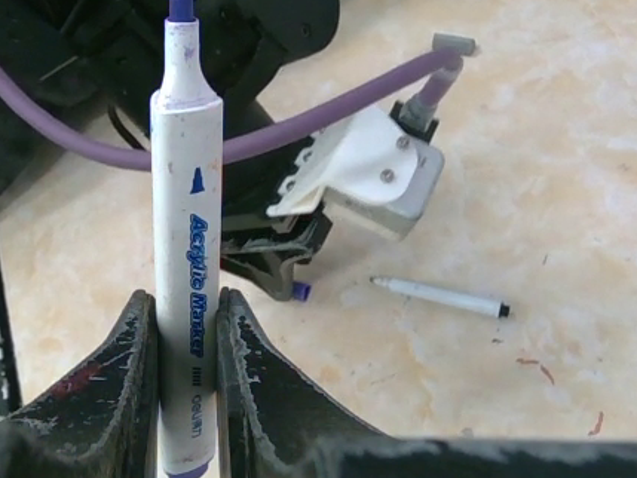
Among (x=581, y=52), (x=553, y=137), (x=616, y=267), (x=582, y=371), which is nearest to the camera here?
(x=582, y=371)

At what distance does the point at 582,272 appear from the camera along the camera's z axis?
1.360 feet

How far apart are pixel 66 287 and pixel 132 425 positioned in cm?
44.9

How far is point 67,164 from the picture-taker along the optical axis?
0.553m

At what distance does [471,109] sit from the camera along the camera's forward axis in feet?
1.613

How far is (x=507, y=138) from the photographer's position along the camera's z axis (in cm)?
47.3

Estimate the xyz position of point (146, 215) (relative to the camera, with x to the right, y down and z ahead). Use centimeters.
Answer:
(-13.9, -1.8, 50.5)

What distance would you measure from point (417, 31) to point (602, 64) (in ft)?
0.452

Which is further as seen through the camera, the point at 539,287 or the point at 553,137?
the point at 553,137

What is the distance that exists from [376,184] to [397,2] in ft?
1.102

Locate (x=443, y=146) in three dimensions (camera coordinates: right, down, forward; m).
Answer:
(0.087, -0.067, 0.480)

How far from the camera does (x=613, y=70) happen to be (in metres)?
0.483

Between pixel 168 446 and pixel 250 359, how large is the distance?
0.046m

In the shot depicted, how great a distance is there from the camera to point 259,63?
256mm

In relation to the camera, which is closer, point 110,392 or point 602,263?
point 110,392

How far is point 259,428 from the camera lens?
7.5cm

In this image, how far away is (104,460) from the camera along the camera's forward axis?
0.057 metres
